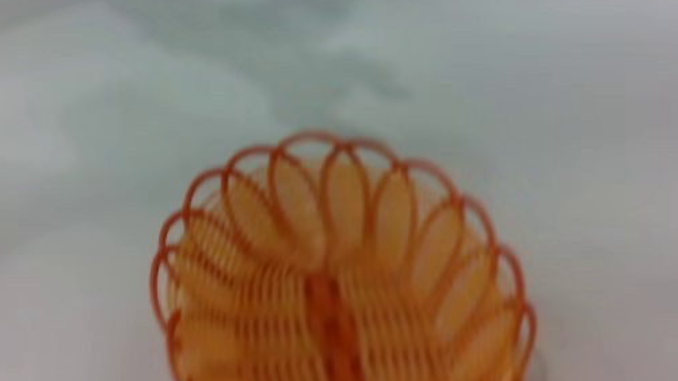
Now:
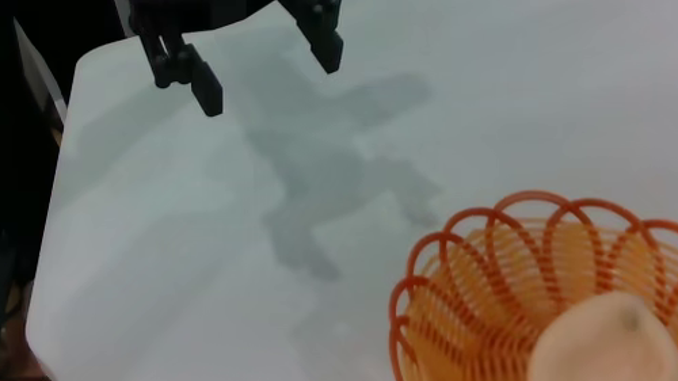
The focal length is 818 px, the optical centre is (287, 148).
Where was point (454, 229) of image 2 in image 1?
[237, 166]
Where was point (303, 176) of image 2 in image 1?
[103, 106]
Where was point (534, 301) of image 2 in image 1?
[311, 234]
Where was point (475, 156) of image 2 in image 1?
[273, 97]
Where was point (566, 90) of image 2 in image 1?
[364, 40]
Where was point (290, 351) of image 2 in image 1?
[69, 276]
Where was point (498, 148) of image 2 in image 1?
[295, 91]
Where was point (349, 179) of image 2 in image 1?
[149, 112]
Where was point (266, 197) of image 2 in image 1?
[62, 124]
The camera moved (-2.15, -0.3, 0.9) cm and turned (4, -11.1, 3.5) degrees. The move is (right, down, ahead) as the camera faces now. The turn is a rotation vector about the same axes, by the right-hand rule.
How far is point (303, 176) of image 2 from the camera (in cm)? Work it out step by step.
In image 1: (103, 106)
Lens distortion: small
With the camera's turn undone = (103, 106) rotated by (-4, 11.1, -3.5) degrees = (264, 170)
Parallax in x = 264 - 303 = -39 px
Pixels from centre = 264 - 287 = -23 px
Depth = (focal length * move right - pixels from centre * move ahead) / parallax = (818 * (-2.15) - (-23) * 0.9) / (-39) = (-1758.7 - (-20.7)) / (-39) = -1738 / (-39) = 44.6 cm
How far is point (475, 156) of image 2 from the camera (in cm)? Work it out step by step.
In image 1: (273, 97)
Lens distortion: small
With the camera's turn undone = (273, 97) rotated by (-4, 11.1, -3.5) degrees = (431, 150)
Parallax in x = 431 - 475 = -44 px
Pixels from centre = 431 - 287 = 144 px
Depth = (focal length * move right - pixels from centre * move ahead) / parallax = (818 * (-2.15) - 144 * 0.9) / (-44) = (-1758.7 - 129.6) / (-44) = -1888.3 / (-44) = 42.9 cm
